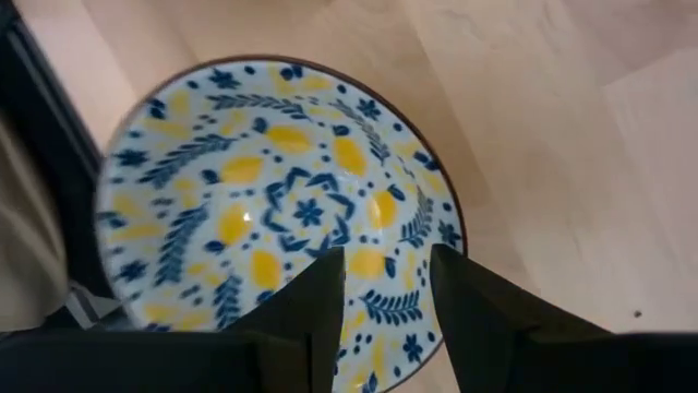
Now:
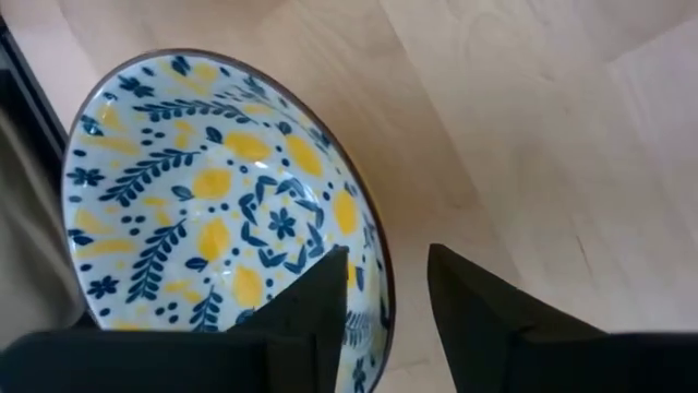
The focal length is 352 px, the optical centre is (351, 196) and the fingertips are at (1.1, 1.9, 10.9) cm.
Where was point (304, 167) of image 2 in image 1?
[345, 165]
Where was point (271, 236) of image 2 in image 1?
[294, 223]
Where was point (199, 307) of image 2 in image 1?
[219, 289]
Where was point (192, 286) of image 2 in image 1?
[211, 269]
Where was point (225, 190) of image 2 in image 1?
[253, 177]
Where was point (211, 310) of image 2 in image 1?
[231, 292]
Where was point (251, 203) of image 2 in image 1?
[278, 191]
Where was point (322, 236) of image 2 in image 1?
[349, 227]
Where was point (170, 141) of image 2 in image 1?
[217, 127]
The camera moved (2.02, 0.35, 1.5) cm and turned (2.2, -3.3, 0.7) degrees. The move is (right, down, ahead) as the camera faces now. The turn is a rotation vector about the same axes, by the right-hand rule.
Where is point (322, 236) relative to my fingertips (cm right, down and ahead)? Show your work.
Same point in image 1: (349, 227)
Lens distortion: small
Without the rotation = (349, 227) rotated by (-2.2, 3.3, -0.7) degrees = (370, 241)
Parallax in x = 370 - 322 = 48 px
Pixels from centre = 370 - 351 = 19 px
Depth = (focal length * move right - pixels from centre * move ahead) / parallax = (352 * 2.02 - 19 * 1.5) / 48 = (711.04 - 28.5) / 48 = 682.54 / 48 = 14.2 cm
Right of the camera = (x - centre x) * depth / focal length = (322 - 351) * 14.2 / 352 = -1.2 cm
Down from the camera = (y - centre y) * depth / focal length = (236 - 196) * 14.2 / 352 = 1.6 cm
Offset = (right, down, depth) - fingertips = (-1.2, 1.6, 14.2) - (1.1, 1.9, 10.9) = (-2.3, -0.3, 3.3) cm
Would closing now pinch that exact spot? no
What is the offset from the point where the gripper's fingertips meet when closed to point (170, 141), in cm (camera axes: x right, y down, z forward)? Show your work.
Same point in image 1: (217, 127)
Lens distortion: small
Without the rotation = (217, 127) rotated by (-2.2, 3.3, -0.7) degrees = (240, 144)
Parallax in x = 240 - 170 = 70 px
Pixels from centre = 240 - 351 = -111 px
Depth = (focal length * move right - pixels from centre * move ahead) / parallax = (352 * 2.02 - (-111) * 1.5) / 70 = (711.04 - (-166.5)) / 70 = 877.54 / 70 = 12.5 cm
Right of the camera = (x - centre x) * depth / focal length = (170 - 351) * 12.5 / 352 = -6.4 cm
Down from the camera = (y - centre y) * depth / focal length = (141 - 196) * 12.5 / 352 = -2.0 cm
Offset = (right, down, depth) - fingertips = (-6.4, -2.0, 12.5) - (1.1, 1.9, 10.9) = (-7.5, -3.9, 1.6) cm
Would closing now pinch that exact spot? no
